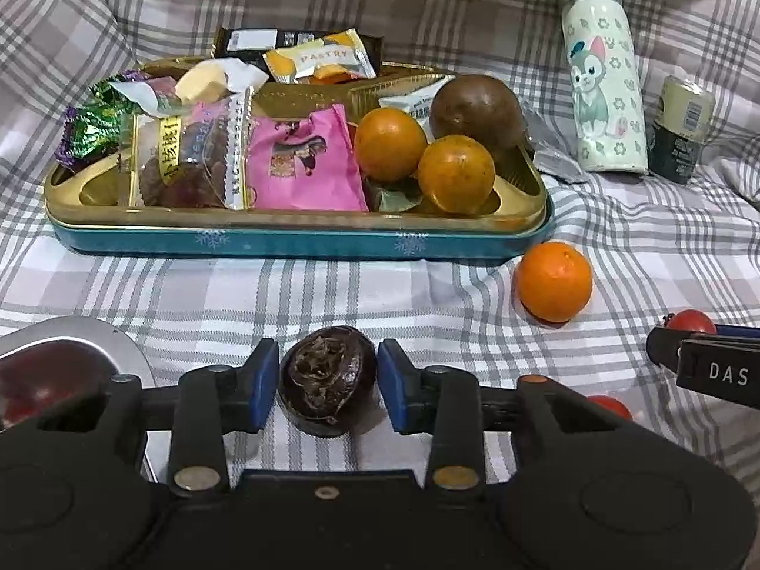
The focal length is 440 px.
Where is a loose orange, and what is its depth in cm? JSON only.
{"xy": [553, 280], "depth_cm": 18.9}
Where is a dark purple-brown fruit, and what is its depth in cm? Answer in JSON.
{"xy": [327, 386], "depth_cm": 13.5}
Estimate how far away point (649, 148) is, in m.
0.324
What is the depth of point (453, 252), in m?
0.219
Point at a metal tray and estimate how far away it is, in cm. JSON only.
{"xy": [0, 381], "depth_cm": 13.8}
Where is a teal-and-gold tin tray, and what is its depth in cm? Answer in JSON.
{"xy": [300, 239], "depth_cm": 21.2}
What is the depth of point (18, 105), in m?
0.241
